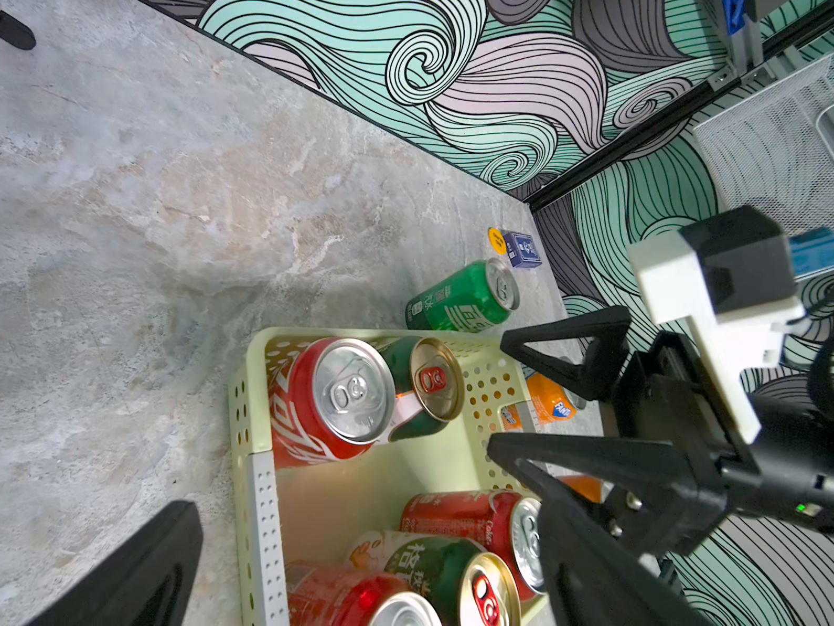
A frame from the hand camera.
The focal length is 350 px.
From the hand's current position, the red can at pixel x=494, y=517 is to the right.
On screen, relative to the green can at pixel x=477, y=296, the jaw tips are lower.
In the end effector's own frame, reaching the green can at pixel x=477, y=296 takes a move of 0.106 m right, 0.049 m down and 0.251 m forward.
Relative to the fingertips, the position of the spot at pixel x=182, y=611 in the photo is lower.
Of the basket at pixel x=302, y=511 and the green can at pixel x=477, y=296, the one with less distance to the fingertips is the basket.
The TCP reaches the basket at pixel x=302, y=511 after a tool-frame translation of 0.049 m left, 0.153 m down and 0.113 m forward.
